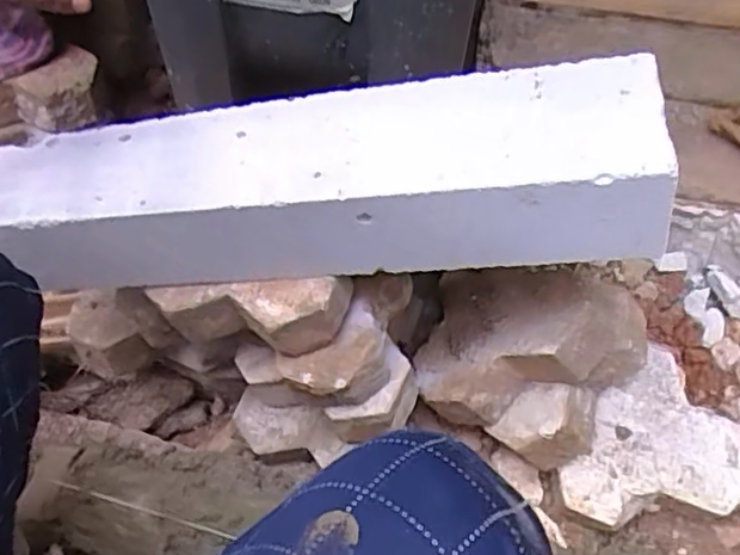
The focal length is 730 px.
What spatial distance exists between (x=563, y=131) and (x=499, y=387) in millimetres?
300

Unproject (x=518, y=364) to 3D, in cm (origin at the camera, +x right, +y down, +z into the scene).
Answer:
(14.8, 8.7, 74.1)

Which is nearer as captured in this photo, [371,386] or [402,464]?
[402,464]

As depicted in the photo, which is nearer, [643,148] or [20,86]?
[643,148]

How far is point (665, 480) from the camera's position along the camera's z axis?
775 mm

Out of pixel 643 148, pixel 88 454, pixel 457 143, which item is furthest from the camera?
pixel 88 454

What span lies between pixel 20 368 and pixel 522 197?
1.361ft

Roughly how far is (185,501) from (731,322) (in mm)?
680

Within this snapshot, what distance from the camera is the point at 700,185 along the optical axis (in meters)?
0.90

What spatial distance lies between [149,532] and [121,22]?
75.9 cm

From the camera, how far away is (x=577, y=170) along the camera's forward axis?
537 mm

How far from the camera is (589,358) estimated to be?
2.329ft

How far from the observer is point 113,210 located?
62.5 centimetres

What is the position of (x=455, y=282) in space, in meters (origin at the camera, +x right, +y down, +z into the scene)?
(0.096, 0.005, 0.830)

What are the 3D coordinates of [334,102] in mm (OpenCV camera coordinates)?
(-31, -156, 651)

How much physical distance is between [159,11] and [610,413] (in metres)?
0.69

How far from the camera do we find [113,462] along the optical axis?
798 millimetres

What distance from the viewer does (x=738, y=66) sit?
98.1cm

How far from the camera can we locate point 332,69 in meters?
0.85

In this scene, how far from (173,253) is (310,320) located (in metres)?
0.14

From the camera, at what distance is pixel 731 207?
35.58 inches

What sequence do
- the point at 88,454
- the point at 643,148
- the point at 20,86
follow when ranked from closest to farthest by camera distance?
the point at 643,148 → the point at 88,454 → the point at 20,86

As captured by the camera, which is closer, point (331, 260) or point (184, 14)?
point (331, 260)
